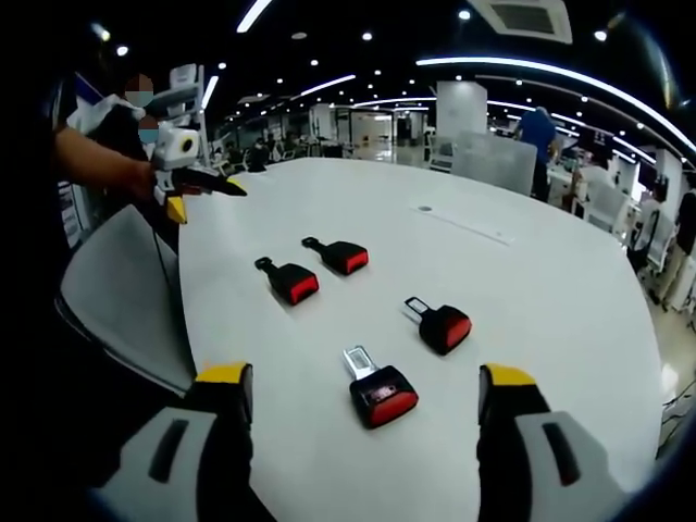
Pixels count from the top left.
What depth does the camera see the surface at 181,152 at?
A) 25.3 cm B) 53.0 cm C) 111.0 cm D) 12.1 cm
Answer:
A) 25.3 cm
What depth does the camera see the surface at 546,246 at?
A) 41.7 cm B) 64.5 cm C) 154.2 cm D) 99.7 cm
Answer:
A) 41.7 cm
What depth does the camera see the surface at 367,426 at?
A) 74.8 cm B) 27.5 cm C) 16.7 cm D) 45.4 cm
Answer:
C) 16.7 cm
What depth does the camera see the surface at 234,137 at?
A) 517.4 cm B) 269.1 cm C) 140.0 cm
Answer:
A) 517.4 cm
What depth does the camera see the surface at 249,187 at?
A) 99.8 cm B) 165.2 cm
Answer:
A) 99.8 cm
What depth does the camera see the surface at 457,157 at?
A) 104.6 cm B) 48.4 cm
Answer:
A) 104.6 cm
